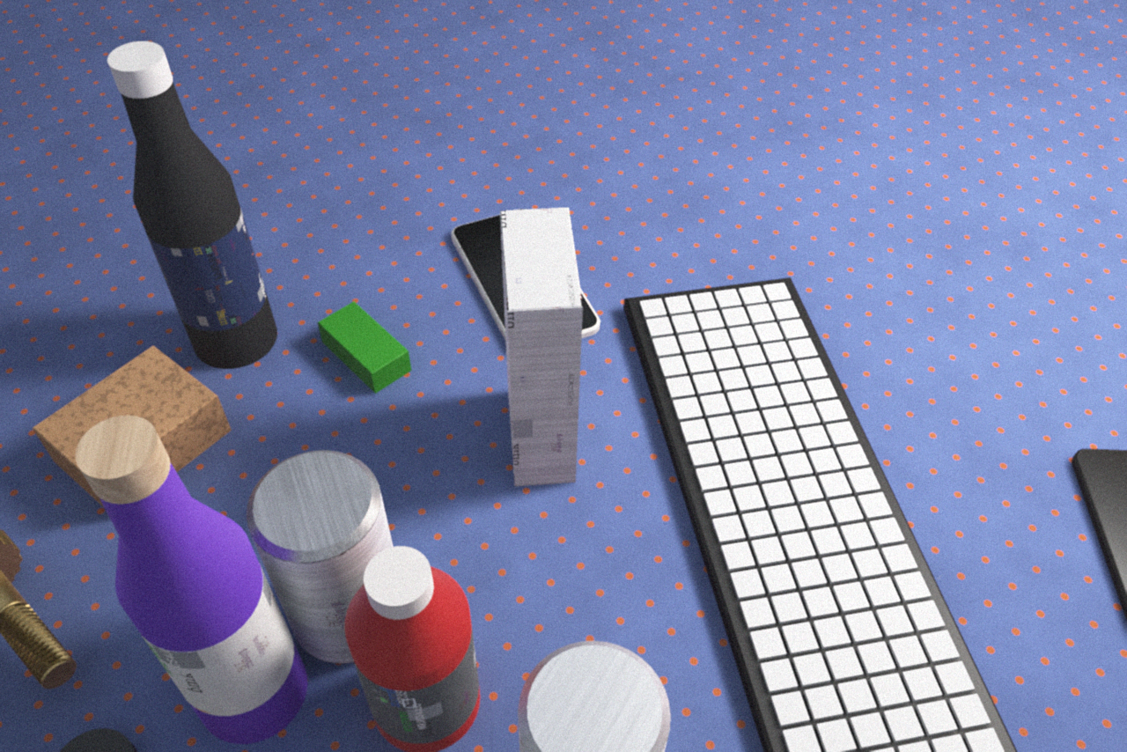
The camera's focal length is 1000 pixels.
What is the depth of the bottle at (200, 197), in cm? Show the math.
Real size ≈ 5.9 cm
Edge pixels: (141, 222), (233, 185)
Apparent size = sqrt((233 - 141)^2 + (222 - 185)^2) = 99 px
Depth = focal length * real size / apparent size = 1000 * 5.9 / 99 = 59.6 cm
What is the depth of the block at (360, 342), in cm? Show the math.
Real size ≈ 6.8 cm
Edge pixels: (332, 314), (398, 378)
Apparent size = sqrt((398 - 332)^2 + (378 - 314)^2) = 92 px
Depth = focal length * real size / apparent size = 1000 * 6.8 / 92 = 73.9 cm
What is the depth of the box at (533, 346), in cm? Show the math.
Real size ≈ 4.0 cm
Edge pixels: (507, 348), (580, 345)
Apparent size = sqrt((580 - 507)^2 + (348 - 345)^2) = 73 px
Depth = focal length * real size / apparent size = 1000 * 4.0 / 73 = 54.8 cm
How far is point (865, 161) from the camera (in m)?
0.870
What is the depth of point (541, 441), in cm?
61.0
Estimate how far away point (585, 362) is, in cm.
71.6
